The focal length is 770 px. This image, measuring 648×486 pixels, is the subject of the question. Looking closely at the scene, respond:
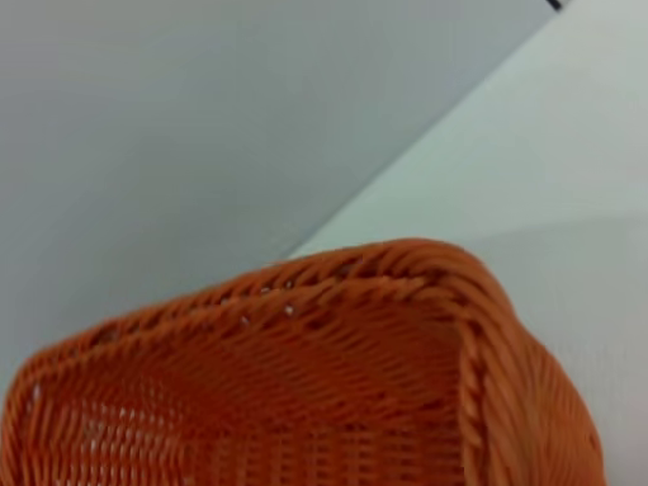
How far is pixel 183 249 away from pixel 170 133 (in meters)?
0.088

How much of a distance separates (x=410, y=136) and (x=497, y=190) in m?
0.072

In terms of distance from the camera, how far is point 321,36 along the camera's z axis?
15.27 inches

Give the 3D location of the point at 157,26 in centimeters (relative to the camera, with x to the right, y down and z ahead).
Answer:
(-7.7, -10.0, 35.5)

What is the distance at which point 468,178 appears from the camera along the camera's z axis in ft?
1.386

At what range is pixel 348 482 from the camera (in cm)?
38.3

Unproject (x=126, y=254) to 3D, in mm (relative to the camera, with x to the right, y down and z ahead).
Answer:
(-117, 7, 451)

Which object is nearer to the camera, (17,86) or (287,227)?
(17,86)

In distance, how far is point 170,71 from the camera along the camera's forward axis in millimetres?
374

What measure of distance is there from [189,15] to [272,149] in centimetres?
9.6

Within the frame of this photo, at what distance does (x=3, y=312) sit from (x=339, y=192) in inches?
8.31

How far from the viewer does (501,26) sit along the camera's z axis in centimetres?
41.8

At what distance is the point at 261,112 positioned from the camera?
409 millimetres

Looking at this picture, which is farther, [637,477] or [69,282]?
[69,282]

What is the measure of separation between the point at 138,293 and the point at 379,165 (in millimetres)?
169

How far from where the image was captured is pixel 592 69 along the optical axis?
391 mm

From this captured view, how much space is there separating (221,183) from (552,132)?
18.1cm

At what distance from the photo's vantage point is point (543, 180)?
1.276ft

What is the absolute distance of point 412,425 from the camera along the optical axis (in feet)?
1.209

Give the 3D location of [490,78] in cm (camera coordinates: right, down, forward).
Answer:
(9.3, -9.3, 43.5)
